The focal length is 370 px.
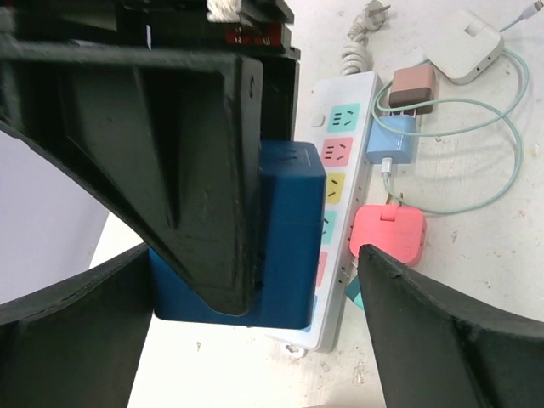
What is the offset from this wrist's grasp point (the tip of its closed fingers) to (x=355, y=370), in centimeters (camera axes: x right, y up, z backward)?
(8.0, -12.9, -17.5)

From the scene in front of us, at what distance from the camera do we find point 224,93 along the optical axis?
8.1 cm

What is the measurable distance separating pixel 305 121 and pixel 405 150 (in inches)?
6.10

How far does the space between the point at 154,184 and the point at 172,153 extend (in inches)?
0.47

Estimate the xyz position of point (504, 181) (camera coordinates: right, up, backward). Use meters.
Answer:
(0.203, 0.020, -0.319)

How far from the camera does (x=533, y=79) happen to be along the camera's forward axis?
0.339 metres

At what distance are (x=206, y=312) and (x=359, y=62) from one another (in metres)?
0.383

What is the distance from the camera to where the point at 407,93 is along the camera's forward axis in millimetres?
376

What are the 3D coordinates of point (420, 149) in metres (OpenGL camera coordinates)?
(0.151, 0.056, -0.375)

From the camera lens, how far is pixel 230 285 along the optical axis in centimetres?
11.5

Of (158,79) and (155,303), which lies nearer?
(158,79)

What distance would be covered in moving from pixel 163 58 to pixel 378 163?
1.104 feet

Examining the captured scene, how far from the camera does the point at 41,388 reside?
73 mm

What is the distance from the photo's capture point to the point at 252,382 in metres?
0.372

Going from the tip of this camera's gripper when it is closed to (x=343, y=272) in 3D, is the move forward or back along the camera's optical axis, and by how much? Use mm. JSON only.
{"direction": "forward", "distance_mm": 203}

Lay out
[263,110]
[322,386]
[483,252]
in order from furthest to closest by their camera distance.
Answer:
[322,386] → [483,252] → [263,110]

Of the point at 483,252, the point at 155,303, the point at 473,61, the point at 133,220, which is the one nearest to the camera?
the point at 133,220

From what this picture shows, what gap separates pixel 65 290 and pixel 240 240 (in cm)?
4.7

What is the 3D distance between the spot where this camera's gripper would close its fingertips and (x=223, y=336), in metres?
0.298

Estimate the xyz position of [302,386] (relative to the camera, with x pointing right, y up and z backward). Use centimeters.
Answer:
(2.8, -17.2, -34.4)

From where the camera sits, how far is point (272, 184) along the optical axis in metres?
0.114

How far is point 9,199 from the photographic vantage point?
1.768 feet

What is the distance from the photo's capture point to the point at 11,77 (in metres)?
0.092

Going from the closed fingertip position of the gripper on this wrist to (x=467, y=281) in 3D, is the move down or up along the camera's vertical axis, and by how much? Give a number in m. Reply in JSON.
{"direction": "down", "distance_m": 0.046}

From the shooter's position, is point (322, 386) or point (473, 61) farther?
point (473, 61)

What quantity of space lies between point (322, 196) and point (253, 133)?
3.3 centimetres

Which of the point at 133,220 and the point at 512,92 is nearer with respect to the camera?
the point at 133,220
